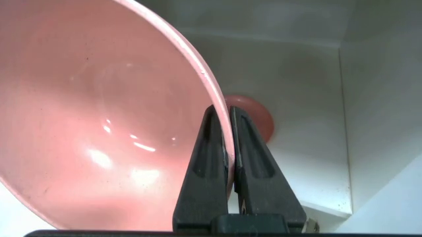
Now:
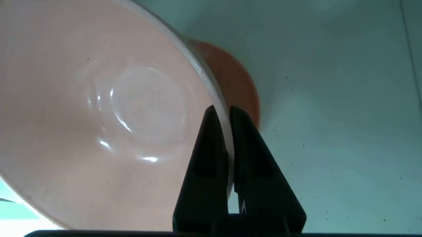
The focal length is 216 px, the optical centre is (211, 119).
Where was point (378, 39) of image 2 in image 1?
[333, 108]
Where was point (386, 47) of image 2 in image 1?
[335, 111]
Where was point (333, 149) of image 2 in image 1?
[307, 148]
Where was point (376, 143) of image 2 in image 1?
[326, 148]
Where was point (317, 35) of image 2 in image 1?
[304, 103]
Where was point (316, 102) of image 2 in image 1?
[301, 130]
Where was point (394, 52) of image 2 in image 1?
[338, 114]
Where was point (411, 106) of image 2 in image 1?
[343, 135]
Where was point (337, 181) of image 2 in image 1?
[307, 160]
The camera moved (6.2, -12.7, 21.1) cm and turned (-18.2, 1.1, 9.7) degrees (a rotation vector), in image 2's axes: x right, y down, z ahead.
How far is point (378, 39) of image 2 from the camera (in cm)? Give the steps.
Match in image 1: (333, 108)
Lens distortion: small
With the camera's turn undone = (333, 108) rotated by (18.2, -1.1, -9.7) degrees = (328, 14)
Parallax in x = 328 - 378 = -50 px
Pixels from centre = 328 - 211 = 117 px
Depth = (focal length * move right - pixels from centre * move ahead) / parallax = (216 * 6.2 - 117 * 21.1) / (-50) = (1339.2 - 2468.7) / (-50) = -1129.5 / (-50) = 22.6 cm
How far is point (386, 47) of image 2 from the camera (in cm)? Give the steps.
Match in image 1: (335, 111)
Lens distortion: small
With the camera's turn undone = (335, 111) rotated by (18.2, -1.1, -9.7) degrees = (330, 17)
Parallax in x = 330 - 386 = -56 px
Pixels from centre = 330 - 211 = 119 px
Depth = (focal length * move right - pixels from centre * move ahead) / parallax = (216 * 6.2 - 119 * 21.1) / (-56) = (1339.2 - 2510.9) / (-56) = -1171.7 / (-56) = 20.9 cm
